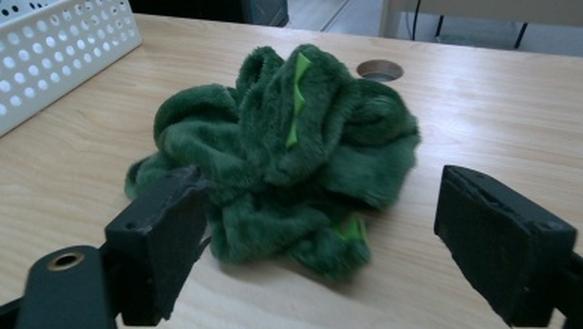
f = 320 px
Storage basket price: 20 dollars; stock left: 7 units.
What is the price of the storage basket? 20 dollars
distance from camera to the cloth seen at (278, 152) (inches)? 7.1
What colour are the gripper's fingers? Black
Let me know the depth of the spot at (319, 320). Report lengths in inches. 6.5
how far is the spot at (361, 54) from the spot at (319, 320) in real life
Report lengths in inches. 12.1
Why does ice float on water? Ice floats because it is less dense than liquid water.
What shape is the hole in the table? Round
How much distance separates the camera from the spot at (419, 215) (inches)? 8.2
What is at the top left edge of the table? A white plastic basket with holes
